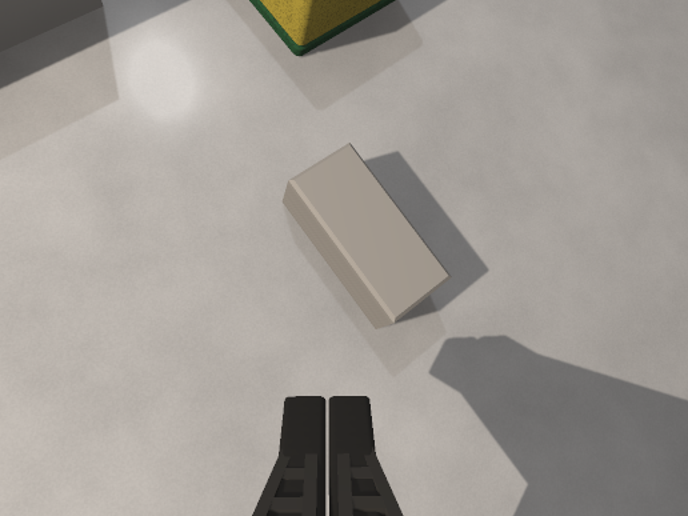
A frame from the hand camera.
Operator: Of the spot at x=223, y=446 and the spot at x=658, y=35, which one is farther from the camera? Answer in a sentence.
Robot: I think the spot at x=658, y=35.
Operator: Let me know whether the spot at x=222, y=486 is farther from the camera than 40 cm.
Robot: No
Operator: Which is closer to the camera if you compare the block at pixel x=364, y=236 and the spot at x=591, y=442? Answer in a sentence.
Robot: I'd say the block at pixel x=364, y=236.
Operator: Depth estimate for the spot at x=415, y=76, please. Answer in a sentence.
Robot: I'd say 21.2 cm.
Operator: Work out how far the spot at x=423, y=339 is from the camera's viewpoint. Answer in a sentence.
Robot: I'd say 18.6 cm.
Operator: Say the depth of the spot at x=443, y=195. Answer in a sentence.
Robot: It's roughly 20.2 cm from the lens.
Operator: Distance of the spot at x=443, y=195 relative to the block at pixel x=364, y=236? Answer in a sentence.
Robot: It's about 5.3 cm.
